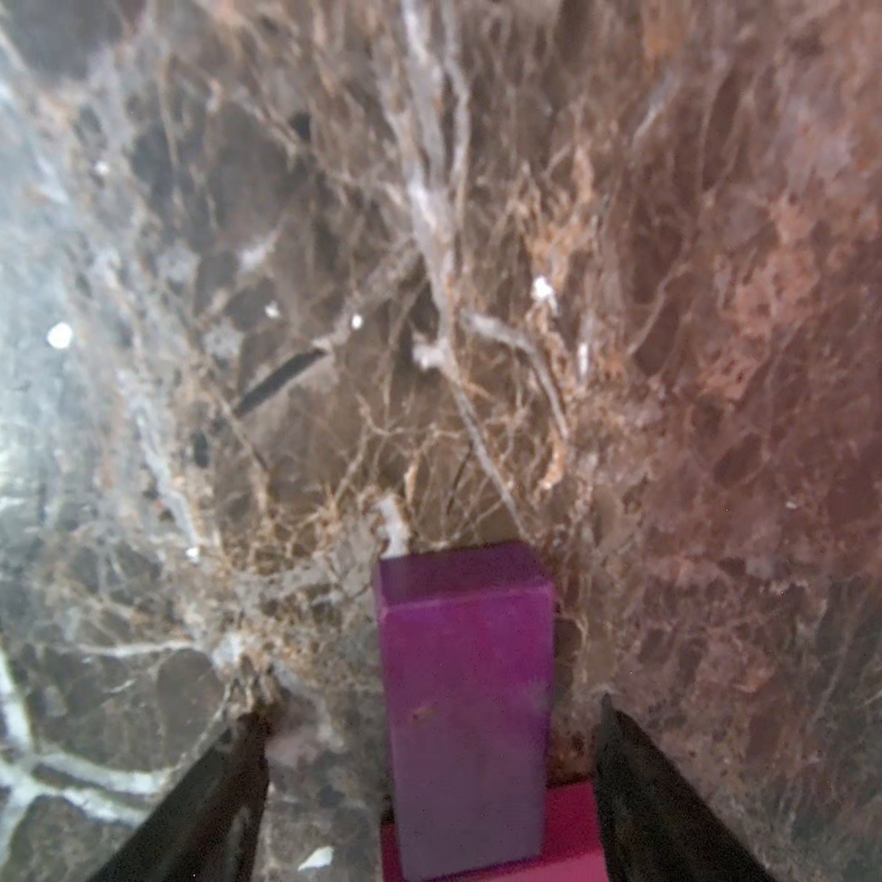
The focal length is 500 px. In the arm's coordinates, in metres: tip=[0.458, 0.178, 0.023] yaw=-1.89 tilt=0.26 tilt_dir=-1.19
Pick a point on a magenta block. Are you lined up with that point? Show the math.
Magenta block: pixel (567, 824)
Where the gripper would land: (430, 735)
Gap right in the picture ≈ 0.029 m
Gap up in the picture ≈ -0.024 m
Picture right, in the arm's axes = (cos(yaw), sin(yaw)) = (cos(-1.89), sin(-1.89)) = (-0.314, -0.949)
Picture up, in the arm's axes = (-sin(yaw), cos(yaw)) = (0.949, -0.314)
Move = gap right × picture right + gap up × picture up = 0.029 × (-0.314, -0.949) + (-0.024) × (0.949, -0.314) = (-0.032, -0.020) m
New position = tip + move = (0.458, 0.178) + (-0.032, -0.020) = (0.426, 0.158) m
Distance to move = √((-0.032)² + (-0.020)²) = 0.038 m
Lined up (within 0.02 m)? 0.038 ≥ 0.02, so no
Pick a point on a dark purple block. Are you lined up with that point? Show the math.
Dark purple block: pixel (464, 709)
Where the gripper would land: (430, 735)
Gap right in the picture ≈ 0.003 m
Gap up in the picture ≈ 0.013 m
Picture right, in the arm's axes = (cos(yaw), sin(yaw)) = (cos(-1.89), sin(-1.89)) = (-0.314, -0.949)
Picture up, in the arm's axes = (-sin(yaw), cos(yaw)) = (0.949, -0.314)
Move = gap right × picture right + gap up × picture up = 0.003 × (-0.314, -0.949) + 0.013 × (0.949, -0.314) = (0.011, -0.007) m
New position = tip + move = (0.458, 0.178) + (0.011, -0.007) = (0.469, 0.171) m
Distance to move = √(0.011² + (-0.007)²) = 0.013 m
Lined up (within 0.02 m)? 0.013 < 0.02, so yes
